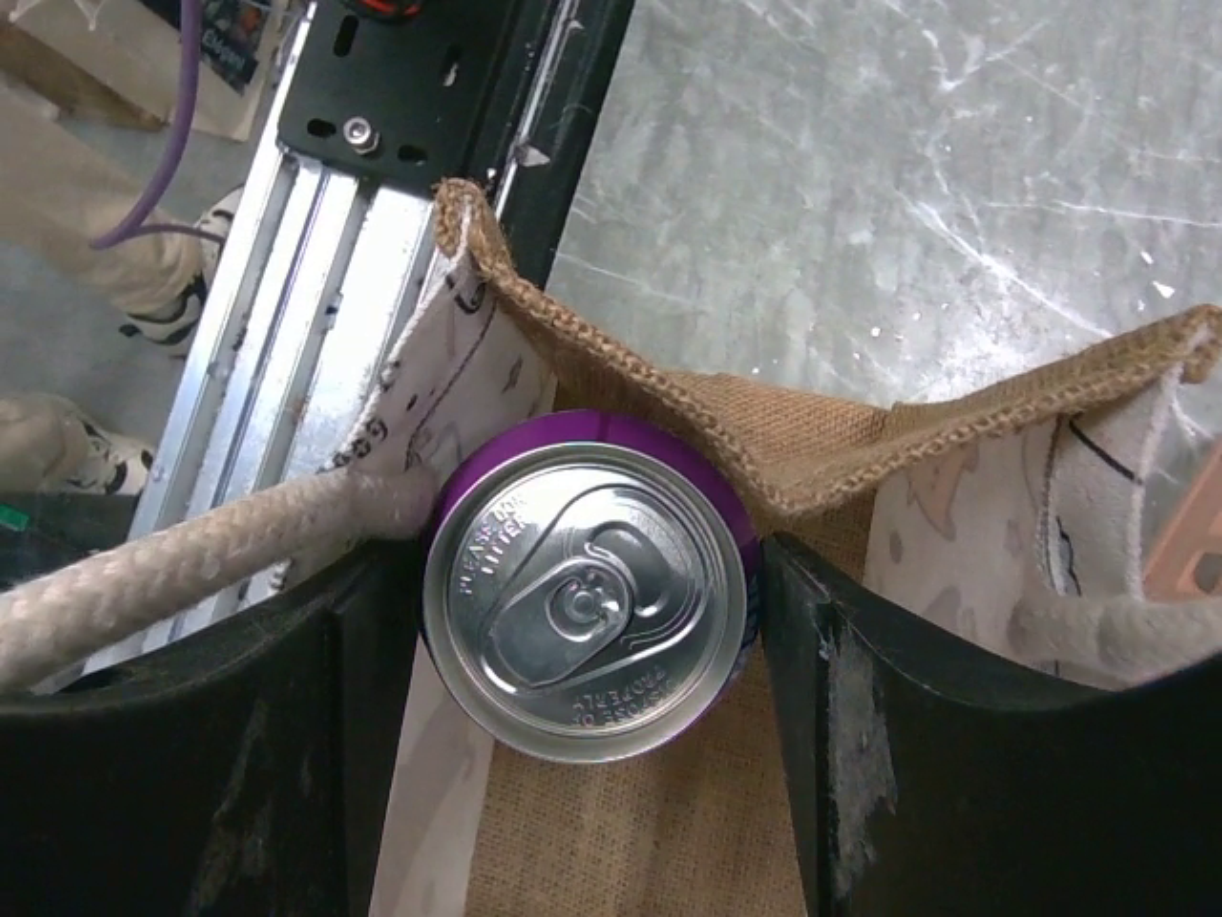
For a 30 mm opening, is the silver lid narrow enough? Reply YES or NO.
NO.
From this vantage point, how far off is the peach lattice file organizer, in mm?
239 mm.
